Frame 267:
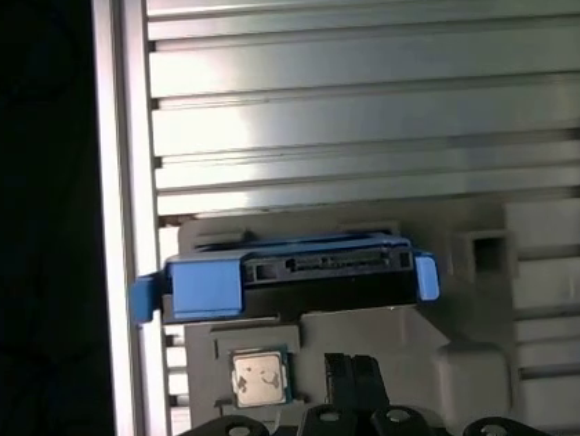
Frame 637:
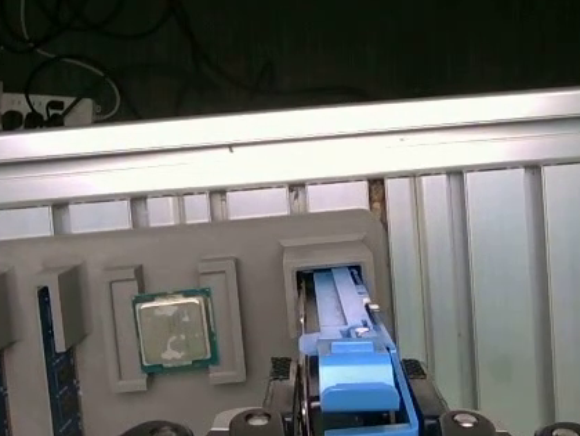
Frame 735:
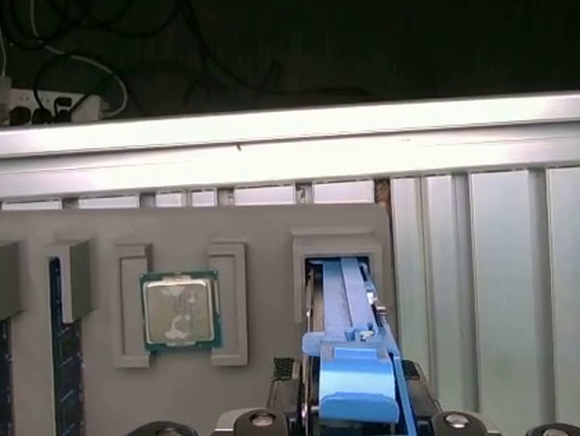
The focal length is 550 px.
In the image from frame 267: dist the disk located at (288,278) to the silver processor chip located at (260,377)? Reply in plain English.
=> That's roughly 15.9 centimetres.
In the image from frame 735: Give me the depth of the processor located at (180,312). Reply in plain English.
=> Somewhere near 26.0 centimetres.
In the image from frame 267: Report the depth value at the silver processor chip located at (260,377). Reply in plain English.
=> I'd say 34.4 centimetres.
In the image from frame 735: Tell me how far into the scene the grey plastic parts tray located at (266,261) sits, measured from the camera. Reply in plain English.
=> 26.8 centimetres, roughly.
